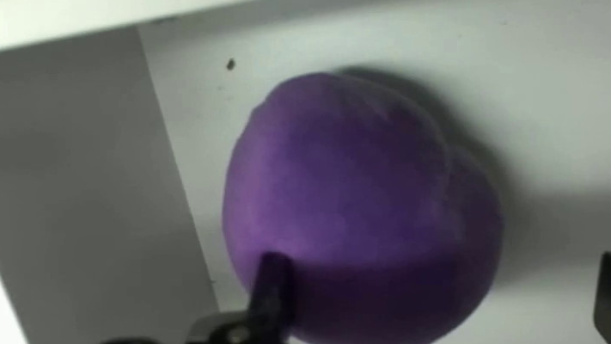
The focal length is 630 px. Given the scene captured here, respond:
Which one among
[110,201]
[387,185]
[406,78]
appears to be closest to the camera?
[387,185]

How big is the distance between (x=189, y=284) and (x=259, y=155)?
0.260ft

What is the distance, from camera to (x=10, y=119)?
0.14 meters

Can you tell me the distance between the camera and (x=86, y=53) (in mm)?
169

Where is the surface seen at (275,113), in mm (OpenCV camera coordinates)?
(-7, -14, 158)

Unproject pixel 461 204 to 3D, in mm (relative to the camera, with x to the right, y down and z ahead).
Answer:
(39, 8, 157)

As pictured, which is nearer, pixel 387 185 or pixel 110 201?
pixel 387 185

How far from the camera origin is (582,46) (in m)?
0.18

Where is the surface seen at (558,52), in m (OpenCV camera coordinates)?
(0.073, -0.035, 0.183)

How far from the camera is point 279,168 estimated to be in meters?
0.15

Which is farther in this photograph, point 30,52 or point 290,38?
point 290,38

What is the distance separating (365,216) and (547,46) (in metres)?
0.08

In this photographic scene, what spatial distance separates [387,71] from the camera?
19.3cm

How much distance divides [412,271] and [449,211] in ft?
0.06

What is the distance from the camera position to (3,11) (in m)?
0.10

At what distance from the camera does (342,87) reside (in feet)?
0.53

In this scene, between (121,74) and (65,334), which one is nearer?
(65,334)

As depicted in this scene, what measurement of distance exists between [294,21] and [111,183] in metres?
0.07

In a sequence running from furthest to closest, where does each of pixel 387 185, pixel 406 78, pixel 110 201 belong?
pixel 406 78 → pixel 110 201 → pixel 387 185

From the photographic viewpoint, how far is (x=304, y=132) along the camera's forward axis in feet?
0.49

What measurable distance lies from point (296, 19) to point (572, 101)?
0.283ft

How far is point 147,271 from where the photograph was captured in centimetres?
18.8
